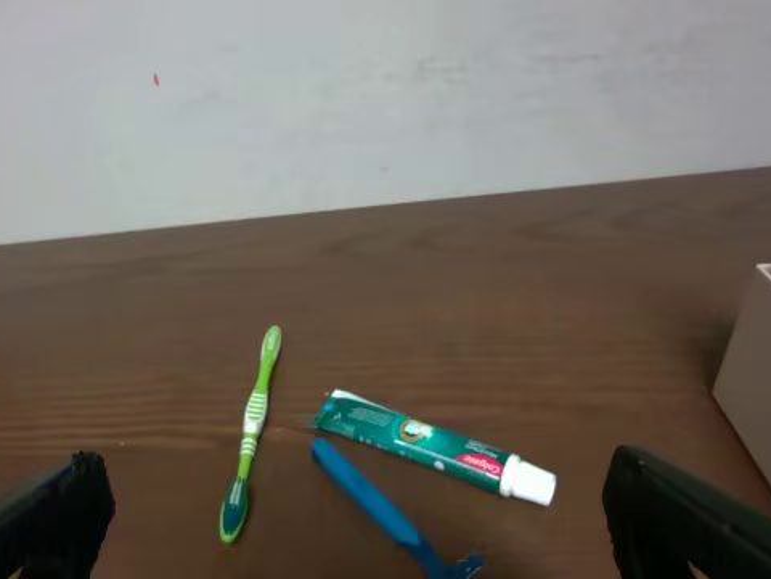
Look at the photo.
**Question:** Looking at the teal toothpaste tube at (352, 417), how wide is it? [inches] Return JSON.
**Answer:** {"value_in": 0.8}

